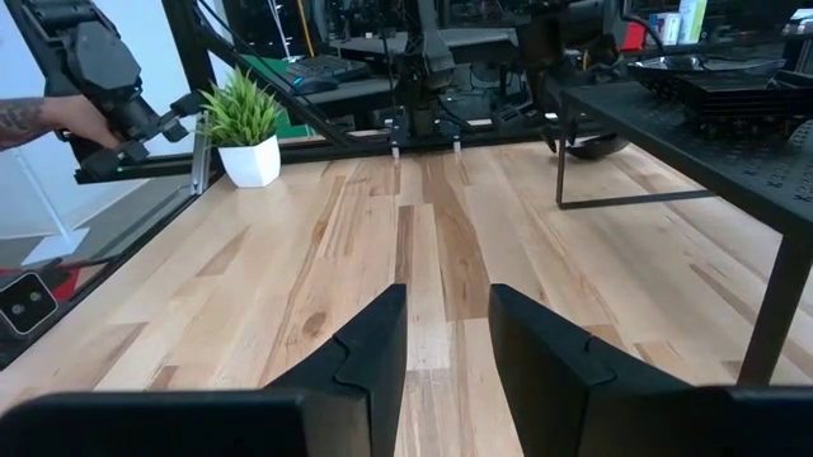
(1) What's the length of the vector from the small green plant @ column 244, row 109 to the white pot @ column 252, row 164 (mm)? Use a full sentence.
Solution: The segment joining the small green plant @ column 244, row 109 and the white pot @ column 252, row 164 has a length of 80mm.
(2) Would a 200mm slot accommodate the white pot @ column 252, row 164 widthwise? (Y/N)
Solution: Y.
(3) Planning a pinch grasp on the small green plant @ column 244, row 109: how wide is it (mm)? Use a full sentence.
Solution: The small green plant @ column 244, row 109 measures 99mm across.
